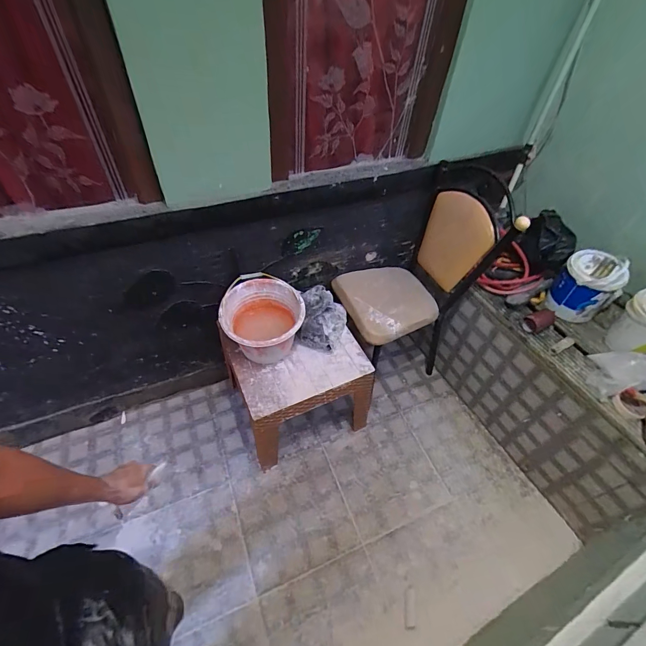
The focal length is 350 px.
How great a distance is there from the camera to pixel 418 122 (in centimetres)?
105.9

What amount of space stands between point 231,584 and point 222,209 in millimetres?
1205

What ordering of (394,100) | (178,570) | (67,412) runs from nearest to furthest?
(394,100)
(178,570)
(67,412)

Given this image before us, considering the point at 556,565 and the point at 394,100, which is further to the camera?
the point at 556,565

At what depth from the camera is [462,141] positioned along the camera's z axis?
1.142 meters

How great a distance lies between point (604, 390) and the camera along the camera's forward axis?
1018 mm

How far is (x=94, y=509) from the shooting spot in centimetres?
122.5

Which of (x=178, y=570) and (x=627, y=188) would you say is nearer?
(x=178, y=570)

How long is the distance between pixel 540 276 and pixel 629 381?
441 millimetres

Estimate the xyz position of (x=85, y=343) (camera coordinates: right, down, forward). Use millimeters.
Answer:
(-778, 68, 1144)

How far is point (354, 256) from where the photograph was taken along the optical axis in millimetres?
1388

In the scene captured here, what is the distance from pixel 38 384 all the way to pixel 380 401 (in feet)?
4.235

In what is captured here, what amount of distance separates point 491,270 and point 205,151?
43.78 inches

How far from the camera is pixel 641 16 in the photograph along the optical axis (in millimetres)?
1002

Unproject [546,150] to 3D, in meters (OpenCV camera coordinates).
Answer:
(0.808, -0.622, 1.261)

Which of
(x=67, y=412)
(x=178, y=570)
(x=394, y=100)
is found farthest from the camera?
(x=67, y=412)

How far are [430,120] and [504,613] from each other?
1566mm

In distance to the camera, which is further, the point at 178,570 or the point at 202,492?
the point at 202,492

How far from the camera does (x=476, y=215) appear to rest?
3.630ft

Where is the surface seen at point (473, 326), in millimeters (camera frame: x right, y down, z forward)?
(599, 15, 1389)

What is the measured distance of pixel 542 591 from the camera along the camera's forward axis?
114.1cm

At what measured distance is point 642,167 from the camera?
4.314 feet

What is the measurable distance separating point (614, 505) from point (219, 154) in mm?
1569
